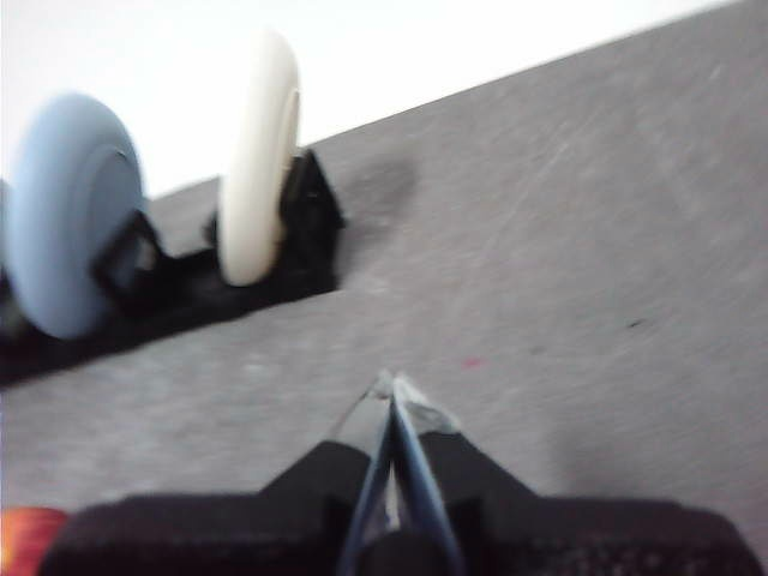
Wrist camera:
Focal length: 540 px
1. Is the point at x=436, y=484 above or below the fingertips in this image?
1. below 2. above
1
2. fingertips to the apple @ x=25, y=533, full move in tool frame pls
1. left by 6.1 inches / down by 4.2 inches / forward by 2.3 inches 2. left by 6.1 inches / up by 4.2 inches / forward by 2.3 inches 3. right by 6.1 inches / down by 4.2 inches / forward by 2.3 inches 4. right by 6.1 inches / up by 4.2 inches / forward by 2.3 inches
1
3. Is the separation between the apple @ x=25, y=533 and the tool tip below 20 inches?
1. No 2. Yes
2
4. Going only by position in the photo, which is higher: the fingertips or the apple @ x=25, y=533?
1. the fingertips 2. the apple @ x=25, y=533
1
